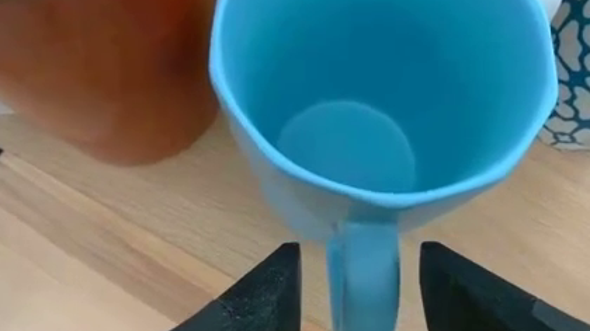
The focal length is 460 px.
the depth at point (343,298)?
10.7 cm.
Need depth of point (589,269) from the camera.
18.7 cm.
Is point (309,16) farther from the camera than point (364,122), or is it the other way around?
Point (364,122).
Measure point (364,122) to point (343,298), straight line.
10.1 cm.
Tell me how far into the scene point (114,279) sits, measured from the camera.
32.8 cm.
